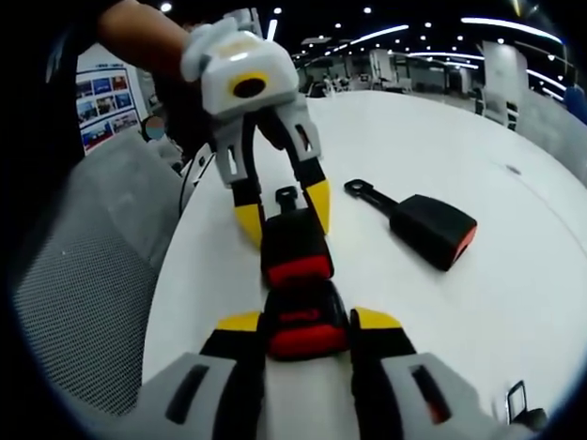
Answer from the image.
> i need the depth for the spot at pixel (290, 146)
170 millimeters
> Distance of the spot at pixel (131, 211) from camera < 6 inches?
no
